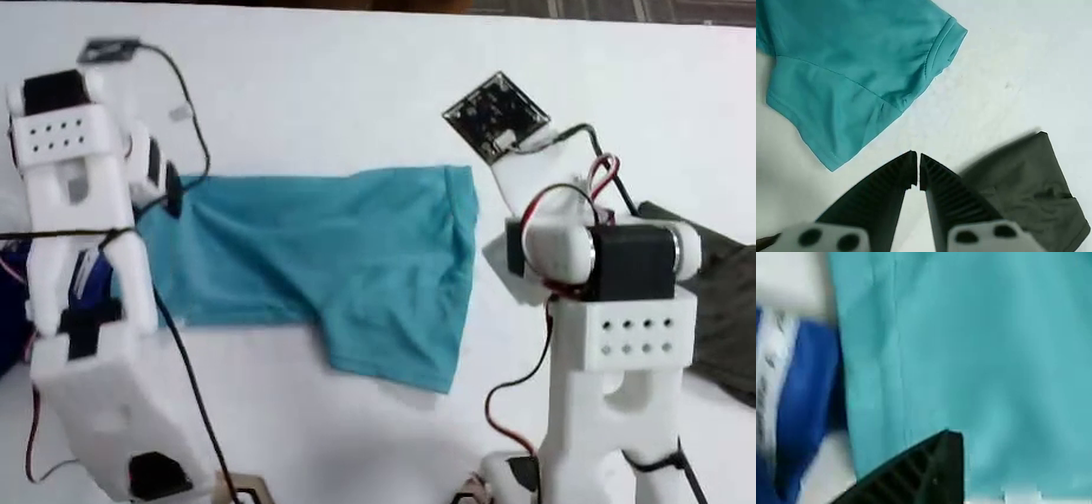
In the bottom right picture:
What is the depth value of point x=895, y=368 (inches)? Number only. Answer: 7.7
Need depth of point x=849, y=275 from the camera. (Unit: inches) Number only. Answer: 7.4
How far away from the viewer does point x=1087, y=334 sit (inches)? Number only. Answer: 7.6
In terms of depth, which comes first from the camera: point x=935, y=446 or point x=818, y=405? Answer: point x=935, y=446
